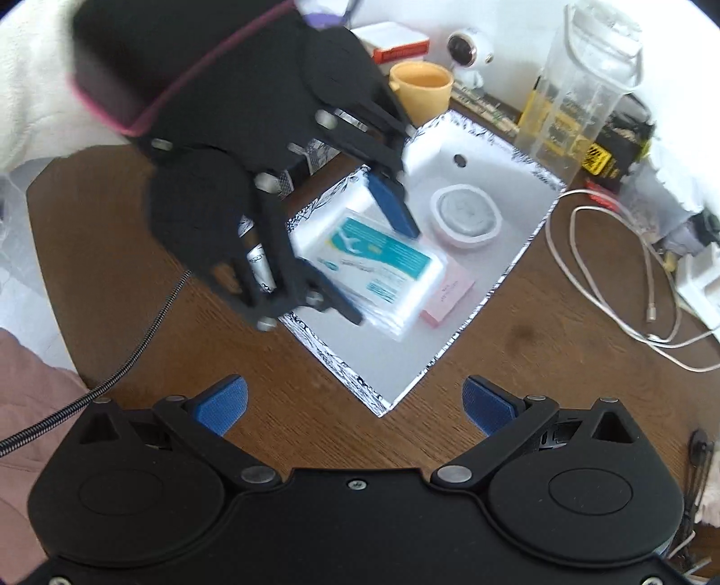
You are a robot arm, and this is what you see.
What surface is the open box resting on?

It is resting on a brown wooden table.

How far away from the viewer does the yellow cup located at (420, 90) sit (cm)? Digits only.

38

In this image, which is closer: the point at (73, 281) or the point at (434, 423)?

point at (434, 423)

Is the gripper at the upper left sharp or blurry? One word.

Blurry

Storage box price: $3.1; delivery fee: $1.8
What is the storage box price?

The storage box price is $3.1.

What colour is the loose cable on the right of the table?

The cable is white.

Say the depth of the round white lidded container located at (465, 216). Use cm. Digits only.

34

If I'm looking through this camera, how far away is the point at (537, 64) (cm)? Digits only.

39

